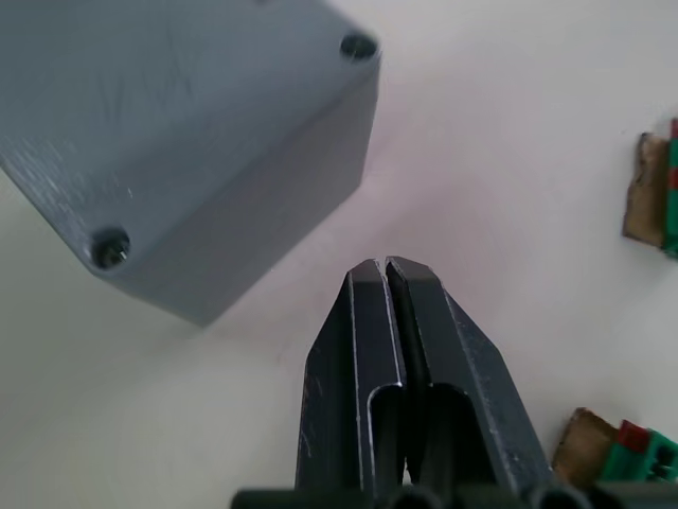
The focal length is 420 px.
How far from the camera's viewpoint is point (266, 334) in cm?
11.8

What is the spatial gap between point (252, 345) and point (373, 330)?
0.06 m

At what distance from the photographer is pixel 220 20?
8.8cm

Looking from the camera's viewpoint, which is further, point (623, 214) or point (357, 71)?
point (623, 214)

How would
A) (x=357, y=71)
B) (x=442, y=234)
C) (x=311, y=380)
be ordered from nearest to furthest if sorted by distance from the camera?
(x=311, y=380) < (x=357, y=71) < (x=442, y=234)

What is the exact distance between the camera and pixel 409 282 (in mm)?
78

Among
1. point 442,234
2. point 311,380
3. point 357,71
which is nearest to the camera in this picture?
point 311,380

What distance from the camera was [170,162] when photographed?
7.6 centimetres

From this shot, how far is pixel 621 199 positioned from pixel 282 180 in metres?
0.11

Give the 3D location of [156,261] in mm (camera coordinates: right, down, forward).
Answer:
(-34, 2, 76)

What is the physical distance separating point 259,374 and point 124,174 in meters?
0.06

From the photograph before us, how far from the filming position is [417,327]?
0.07 metres

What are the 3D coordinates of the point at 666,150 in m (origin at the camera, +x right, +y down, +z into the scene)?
(0.108, -0.034, 0.135)

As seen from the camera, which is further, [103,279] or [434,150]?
[434,150]

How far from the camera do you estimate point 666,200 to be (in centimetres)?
12.7

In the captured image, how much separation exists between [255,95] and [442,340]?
0.190 ft

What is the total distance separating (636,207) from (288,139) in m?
0.12

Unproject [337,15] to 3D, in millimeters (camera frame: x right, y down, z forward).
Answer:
(0, -52, 90)

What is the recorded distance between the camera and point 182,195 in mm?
74

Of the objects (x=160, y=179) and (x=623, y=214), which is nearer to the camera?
(x=160, y=179)

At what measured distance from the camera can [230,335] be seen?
11.8 cm

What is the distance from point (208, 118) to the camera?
8.0 cm

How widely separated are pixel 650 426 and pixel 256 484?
0.10 meters
